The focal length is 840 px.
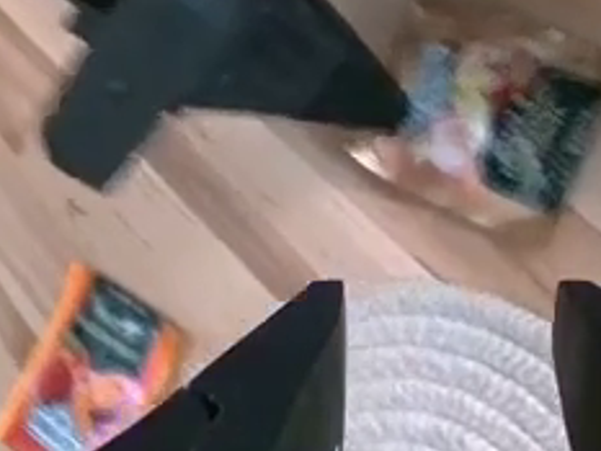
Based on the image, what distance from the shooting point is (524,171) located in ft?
0.840

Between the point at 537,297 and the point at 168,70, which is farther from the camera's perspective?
the point at 537,297

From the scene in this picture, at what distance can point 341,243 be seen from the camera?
289 millimetres

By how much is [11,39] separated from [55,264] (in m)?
0.118

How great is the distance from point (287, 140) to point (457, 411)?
11.7 centimetres

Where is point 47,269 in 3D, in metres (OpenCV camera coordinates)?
(-0.105, 0.018, 0.367)

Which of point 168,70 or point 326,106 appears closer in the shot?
point 168,70

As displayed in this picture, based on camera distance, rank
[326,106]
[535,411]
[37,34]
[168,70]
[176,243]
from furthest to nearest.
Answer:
[37,34], [176,243], [326,106], [535,411], [168,70]

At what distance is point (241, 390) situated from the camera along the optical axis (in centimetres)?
7.5

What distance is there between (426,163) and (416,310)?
49mm

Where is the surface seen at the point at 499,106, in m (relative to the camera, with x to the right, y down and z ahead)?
(0.065, -0.038, 0.264)

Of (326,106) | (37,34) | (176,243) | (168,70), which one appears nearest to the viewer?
(168,70)

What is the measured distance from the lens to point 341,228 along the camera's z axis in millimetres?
291

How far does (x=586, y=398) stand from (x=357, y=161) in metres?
0.205

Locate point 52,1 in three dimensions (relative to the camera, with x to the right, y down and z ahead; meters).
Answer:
(-0.114, -0.105, 0.395)

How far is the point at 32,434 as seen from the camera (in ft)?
1.131

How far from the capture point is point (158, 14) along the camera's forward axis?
16.8 centimetres

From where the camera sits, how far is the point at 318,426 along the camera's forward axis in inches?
3.26

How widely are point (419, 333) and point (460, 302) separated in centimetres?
1.6

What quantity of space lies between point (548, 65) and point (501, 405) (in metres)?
0.106

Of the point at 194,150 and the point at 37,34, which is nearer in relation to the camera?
the point at 194,150

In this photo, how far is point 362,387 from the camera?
0.268m

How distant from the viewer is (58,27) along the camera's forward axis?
391 millimetres
